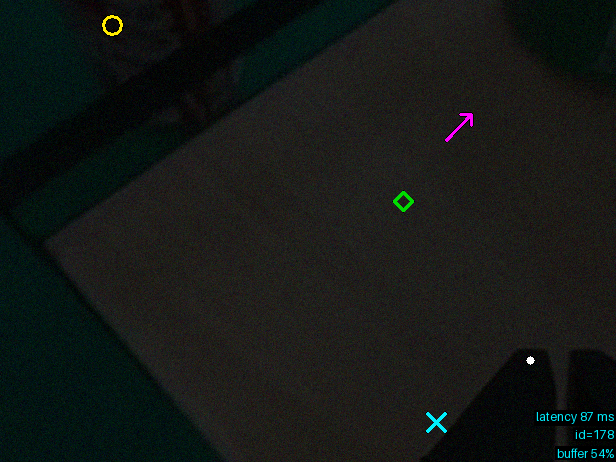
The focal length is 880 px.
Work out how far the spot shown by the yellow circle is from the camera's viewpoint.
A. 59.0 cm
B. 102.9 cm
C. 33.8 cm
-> C. 33.8 cm
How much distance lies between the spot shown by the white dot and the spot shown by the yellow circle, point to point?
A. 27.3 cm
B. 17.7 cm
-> A. 27.3 cm
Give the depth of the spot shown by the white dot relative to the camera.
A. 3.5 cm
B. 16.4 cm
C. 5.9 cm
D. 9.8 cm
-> D. 9.8 cm
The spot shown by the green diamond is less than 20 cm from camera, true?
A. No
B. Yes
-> A. No
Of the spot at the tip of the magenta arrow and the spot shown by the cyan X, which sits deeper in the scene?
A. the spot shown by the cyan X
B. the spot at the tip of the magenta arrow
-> B. the spot at the tip of the magenta arrow
